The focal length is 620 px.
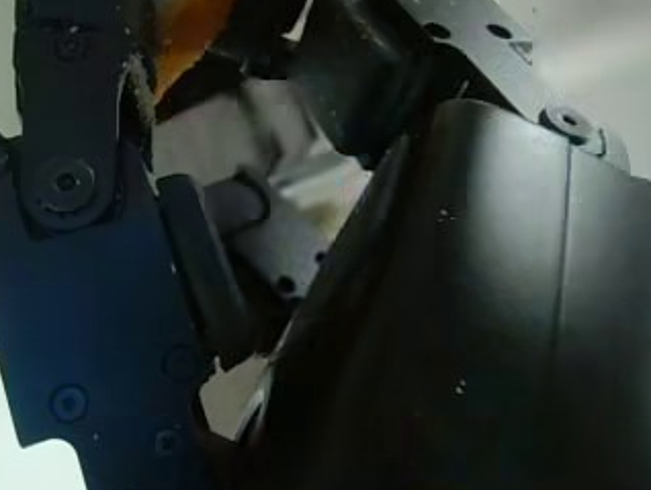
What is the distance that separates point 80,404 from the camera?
0.223 feet

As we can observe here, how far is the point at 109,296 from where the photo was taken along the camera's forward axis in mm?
71

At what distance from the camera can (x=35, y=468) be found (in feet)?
1.525

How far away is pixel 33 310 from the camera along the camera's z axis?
6.9cm

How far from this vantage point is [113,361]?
0.070 metres

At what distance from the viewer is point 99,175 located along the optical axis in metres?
0.073
